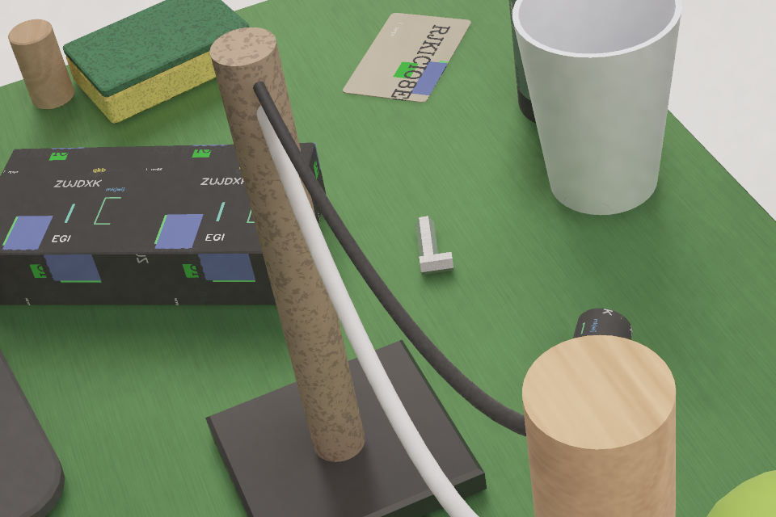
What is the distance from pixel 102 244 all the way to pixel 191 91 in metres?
0.18

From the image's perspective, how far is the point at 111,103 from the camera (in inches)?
33.32

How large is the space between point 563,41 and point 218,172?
19.3 centimetres

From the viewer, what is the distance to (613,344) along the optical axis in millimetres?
264

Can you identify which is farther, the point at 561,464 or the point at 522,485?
the point at 522,485

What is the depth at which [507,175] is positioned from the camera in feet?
2.54

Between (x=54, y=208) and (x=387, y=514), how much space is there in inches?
10.37

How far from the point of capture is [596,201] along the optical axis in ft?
2.40

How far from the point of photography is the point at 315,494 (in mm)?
610

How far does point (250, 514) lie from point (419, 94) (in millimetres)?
317

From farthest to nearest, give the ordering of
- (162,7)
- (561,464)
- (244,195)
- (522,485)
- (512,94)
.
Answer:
(162,7)
(512,94)
(244,195)
(522,485)
(561,464)

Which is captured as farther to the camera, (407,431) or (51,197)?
(51,197)

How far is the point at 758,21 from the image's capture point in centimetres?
192.8

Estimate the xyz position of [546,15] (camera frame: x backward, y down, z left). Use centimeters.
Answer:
(-72.1, -12.3, -8.0)

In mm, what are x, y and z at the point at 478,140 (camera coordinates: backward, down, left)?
(-799, -67, -51)

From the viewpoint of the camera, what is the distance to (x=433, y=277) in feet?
2.37

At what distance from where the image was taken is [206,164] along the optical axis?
755 millimetres
